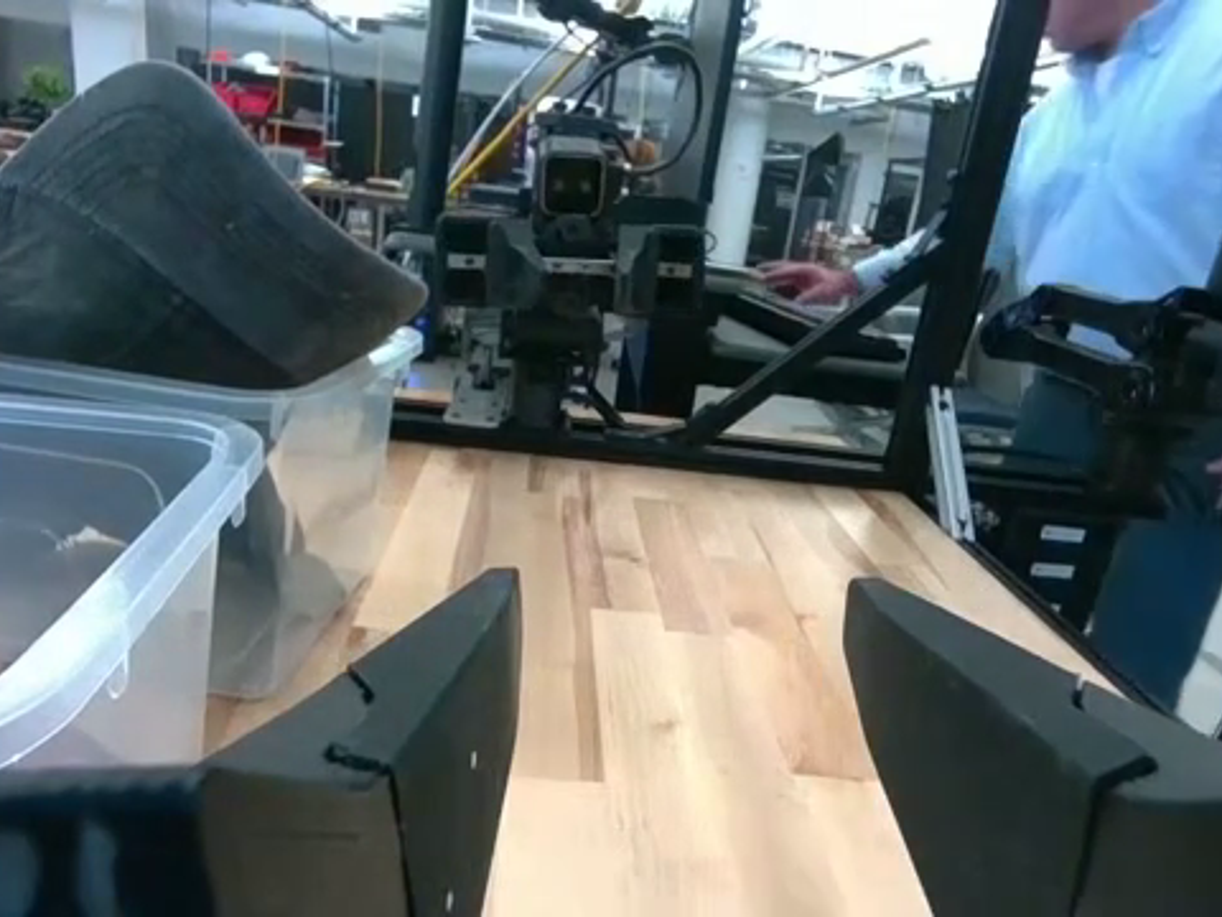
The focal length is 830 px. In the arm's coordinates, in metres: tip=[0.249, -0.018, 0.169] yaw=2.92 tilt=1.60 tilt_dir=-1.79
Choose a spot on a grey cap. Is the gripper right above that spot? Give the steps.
Grey cap: at (105, 230)
Going straight down, the gripper lands: below the image
Error right in the image ≈ -0.206 m
Error up in the image ≈ 0.218 m
Image right, in the arm's axes = (cos(yaw), sin(yaw)) = (cos(2.92), sin(2.92)) = (-0.976, 0.220)
Image up, in the arm's axes = (-sin(yaw), cos(yaw)) = (-0.220, -0.976)
Move = error right × image right + error up × image up = -0.206 × (-0.976, 0.220) + 0.218 × (-0.220, -0.976) = (0.153, -0.258) m
Target = tip + move = (0.249, -0.018) + (0.153, -0.258) = (0.402, -0.276) m
Distance to move = √(0.153² + (-0.258)²) = 0.300 m
Lined up (within 0.02 m)? 0.300 ≥ 0.02, so no
